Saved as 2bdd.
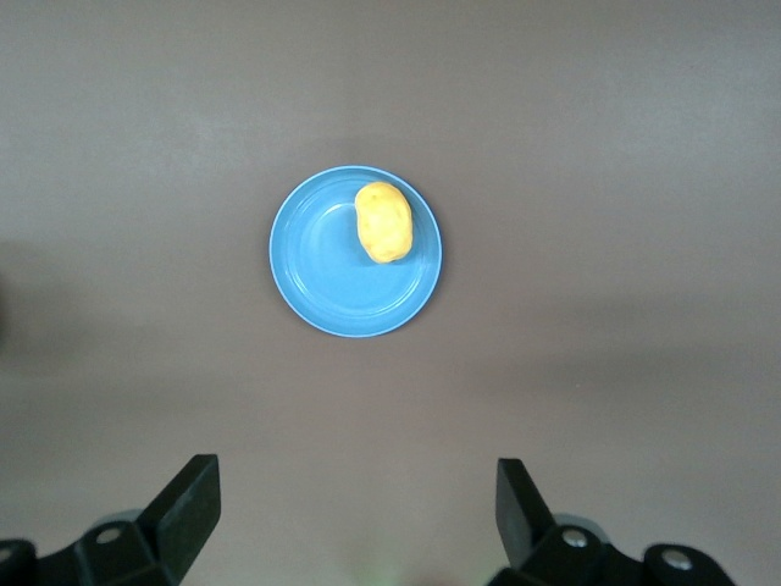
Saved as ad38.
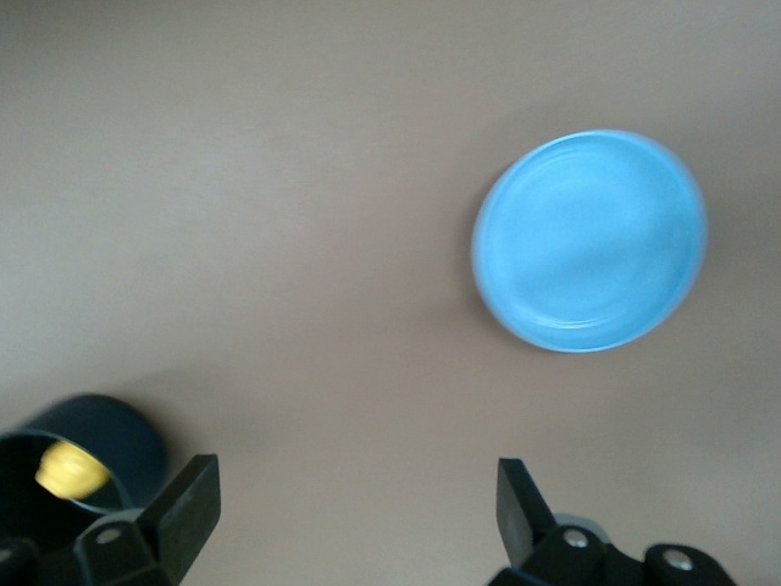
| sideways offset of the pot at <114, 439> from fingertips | left 26.3 cm |
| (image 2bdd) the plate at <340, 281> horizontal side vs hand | left |
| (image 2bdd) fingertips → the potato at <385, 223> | 37.1 cm |
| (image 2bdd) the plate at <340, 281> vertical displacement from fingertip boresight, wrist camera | up 2.8 cm |
